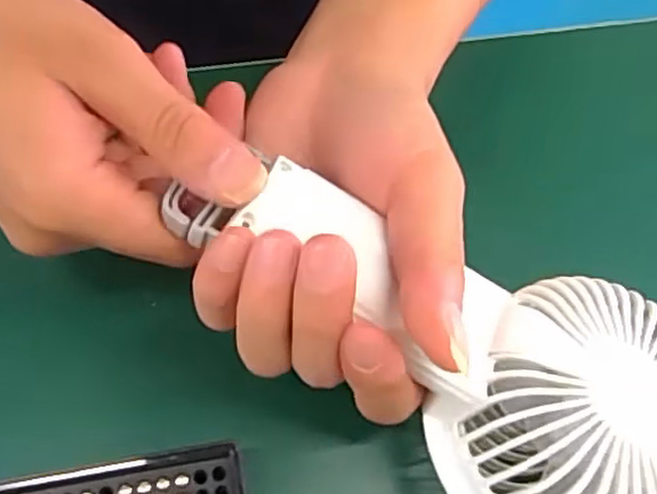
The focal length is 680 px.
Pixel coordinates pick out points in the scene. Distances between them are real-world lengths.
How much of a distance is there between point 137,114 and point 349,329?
0.087 meters

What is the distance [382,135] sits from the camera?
21.2cm

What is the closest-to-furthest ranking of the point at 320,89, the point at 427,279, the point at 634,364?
1. the point at 427,279
2. the point at 634,364
3. the point at 320,89

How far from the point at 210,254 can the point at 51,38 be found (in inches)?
3.10

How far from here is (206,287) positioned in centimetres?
19.5

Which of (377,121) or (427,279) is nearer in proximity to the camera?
(427,279)

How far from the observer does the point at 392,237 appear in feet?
0.662

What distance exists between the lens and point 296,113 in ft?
0.772

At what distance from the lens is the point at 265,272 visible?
186mm

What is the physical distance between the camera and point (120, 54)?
0.197 metres

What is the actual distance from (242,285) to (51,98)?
0.249ft

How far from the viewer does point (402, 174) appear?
0.202 metres

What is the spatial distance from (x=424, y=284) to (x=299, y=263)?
3.4 centimetres

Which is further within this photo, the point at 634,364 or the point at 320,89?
the point at 320,89

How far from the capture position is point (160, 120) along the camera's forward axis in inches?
7.62

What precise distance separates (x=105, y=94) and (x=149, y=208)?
0.118 feet

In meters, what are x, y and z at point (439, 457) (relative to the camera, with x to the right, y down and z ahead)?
(0.034, 0.064, 0.212)

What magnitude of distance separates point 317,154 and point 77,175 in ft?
0.260

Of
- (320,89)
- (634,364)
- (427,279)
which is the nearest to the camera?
(427,279)

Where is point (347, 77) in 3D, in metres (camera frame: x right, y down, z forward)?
(0.006, -0.059, 0.233)

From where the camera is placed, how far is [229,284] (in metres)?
0.192

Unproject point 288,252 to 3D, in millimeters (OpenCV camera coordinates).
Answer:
(-11, 1, 183)

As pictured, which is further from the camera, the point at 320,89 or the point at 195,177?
the point at 320,89
